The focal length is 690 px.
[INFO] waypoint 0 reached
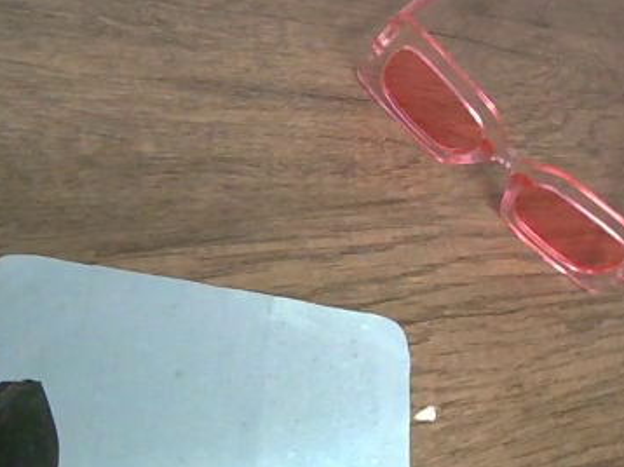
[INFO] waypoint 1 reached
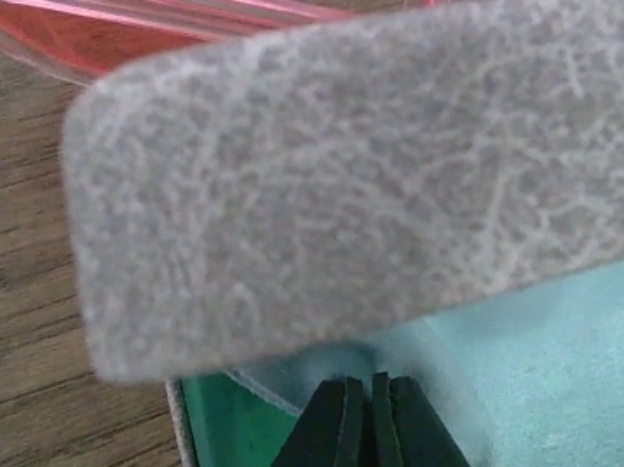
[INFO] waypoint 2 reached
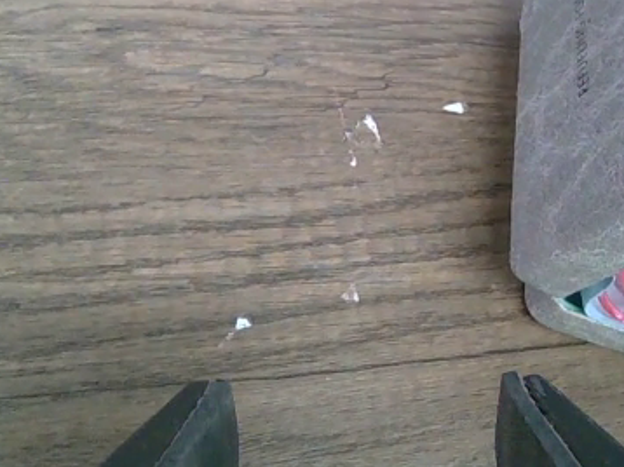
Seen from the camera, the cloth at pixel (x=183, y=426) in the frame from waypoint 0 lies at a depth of twenty-one centimetres.
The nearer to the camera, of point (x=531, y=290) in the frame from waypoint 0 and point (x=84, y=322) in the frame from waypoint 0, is point (x=84, y=322) in the frame from waypoint 0.
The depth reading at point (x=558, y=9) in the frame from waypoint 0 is thirty-eight centimetres.
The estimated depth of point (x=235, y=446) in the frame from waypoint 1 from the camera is eleven centimetres.
